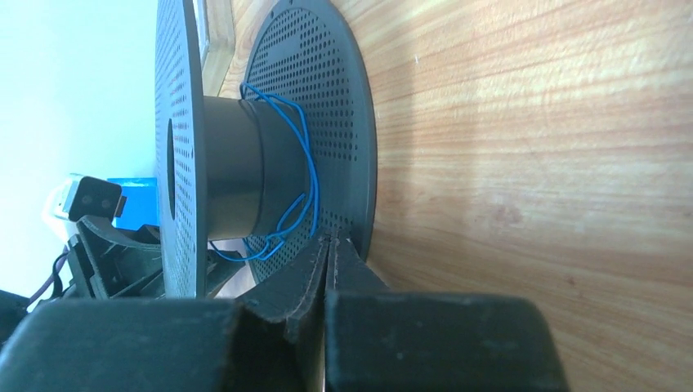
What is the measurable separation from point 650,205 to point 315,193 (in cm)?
12.8

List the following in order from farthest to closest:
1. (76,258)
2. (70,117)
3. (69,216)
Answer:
(70,117)
(69,216)
(76,258)

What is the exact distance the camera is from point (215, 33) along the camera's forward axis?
30.2 centimetres

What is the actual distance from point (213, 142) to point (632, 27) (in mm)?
149

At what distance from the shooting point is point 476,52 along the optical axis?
9.7 cm

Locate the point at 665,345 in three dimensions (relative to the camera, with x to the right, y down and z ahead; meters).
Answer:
(0.059, 0.028, 0.064)

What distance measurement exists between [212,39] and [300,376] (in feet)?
1.006

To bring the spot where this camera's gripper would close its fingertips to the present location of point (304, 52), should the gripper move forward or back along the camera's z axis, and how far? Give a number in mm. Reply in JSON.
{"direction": "forward", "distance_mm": 29}

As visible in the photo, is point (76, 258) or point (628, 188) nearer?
point (628, 188)

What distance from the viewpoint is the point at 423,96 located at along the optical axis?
114mm

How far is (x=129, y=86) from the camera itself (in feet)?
2.145

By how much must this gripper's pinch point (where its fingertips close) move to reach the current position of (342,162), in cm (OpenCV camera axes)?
(0.6, -3.1, 0.1)

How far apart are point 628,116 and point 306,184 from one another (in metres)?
0.135

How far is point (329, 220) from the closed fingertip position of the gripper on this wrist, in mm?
13

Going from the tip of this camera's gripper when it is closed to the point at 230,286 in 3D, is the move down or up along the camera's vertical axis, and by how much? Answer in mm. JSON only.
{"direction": "down", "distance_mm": 74}

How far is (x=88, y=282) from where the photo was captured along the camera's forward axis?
265 millimetres

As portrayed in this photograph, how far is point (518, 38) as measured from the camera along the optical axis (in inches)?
3.38

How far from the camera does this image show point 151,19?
26.18 inches

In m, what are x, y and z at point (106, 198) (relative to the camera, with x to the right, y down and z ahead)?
(-0.222, 0.005, 0.326)

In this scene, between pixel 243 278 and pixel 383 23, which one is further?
pixel 243 278

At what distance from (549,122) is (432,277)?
5.8 centimetres

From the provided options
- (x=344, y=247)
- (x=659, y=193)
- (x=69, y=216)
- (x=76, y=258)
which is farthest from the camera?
(x=69, y=216)

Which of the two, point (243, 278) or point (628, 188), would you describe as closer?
point (628, 188)

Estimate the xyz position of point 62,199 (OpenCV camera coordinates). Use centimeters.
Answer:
(-24.9, 0.5, 30.9)

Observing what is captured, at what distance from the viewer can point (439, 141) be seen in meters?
0.109

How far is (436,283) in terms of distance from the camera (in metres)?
0.112
